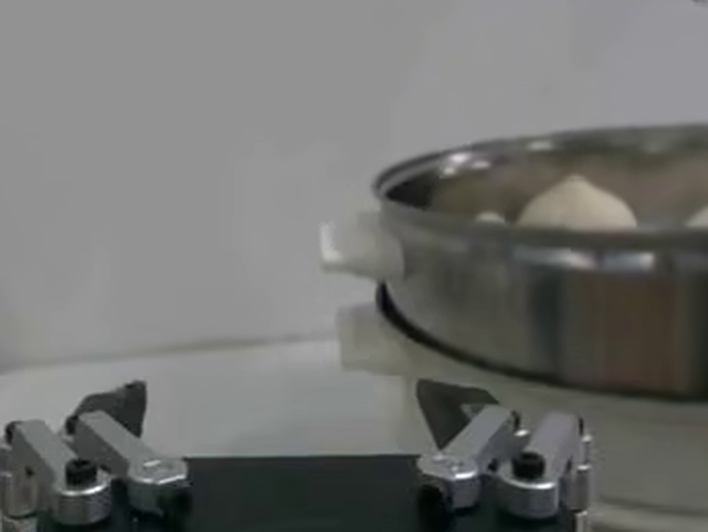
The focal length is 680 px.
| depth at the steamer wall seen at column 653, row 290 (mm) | 289 |
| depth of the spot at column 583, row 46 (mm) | 693 |
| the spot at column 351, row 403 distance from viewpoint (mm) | 610 |
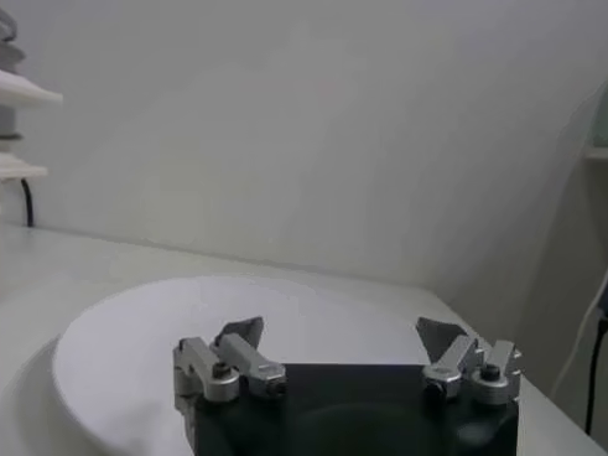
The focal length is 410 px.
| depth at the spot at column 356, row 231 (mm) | 669 |
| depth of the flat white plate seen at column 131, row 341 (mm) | 325 |
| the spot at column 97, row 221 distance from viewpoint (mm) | 641 |
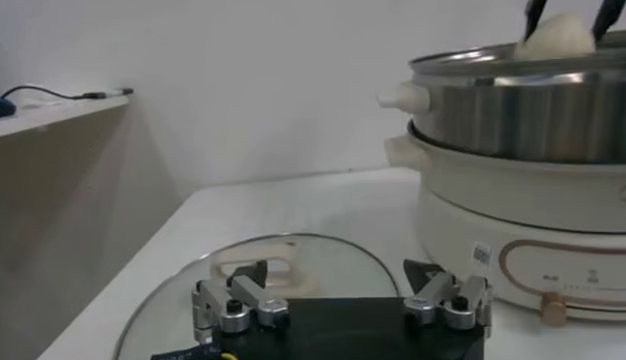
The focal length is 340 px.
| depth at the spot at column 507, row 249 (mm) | 289 |
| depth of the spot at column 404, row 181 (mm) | 615 |
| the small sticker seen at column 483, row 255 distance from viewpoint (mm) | 307 |
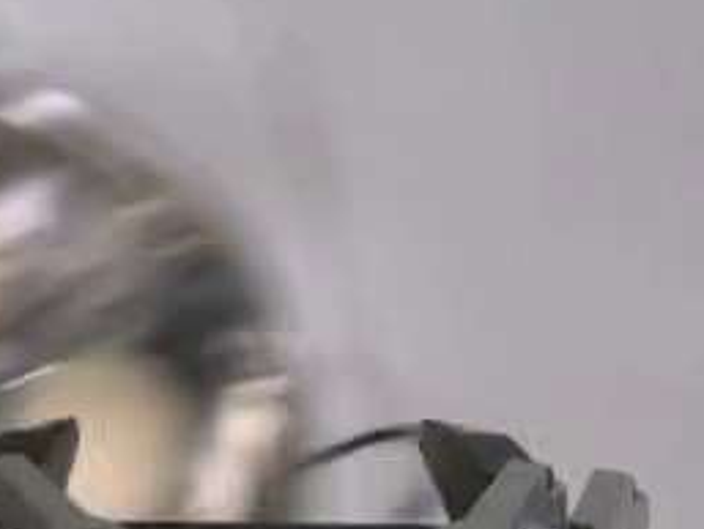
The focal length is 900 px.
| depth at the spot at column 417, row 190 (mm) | 606 |
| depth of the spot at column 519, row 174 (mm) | 520 |
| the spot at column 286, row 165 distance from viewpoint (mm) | 710 |
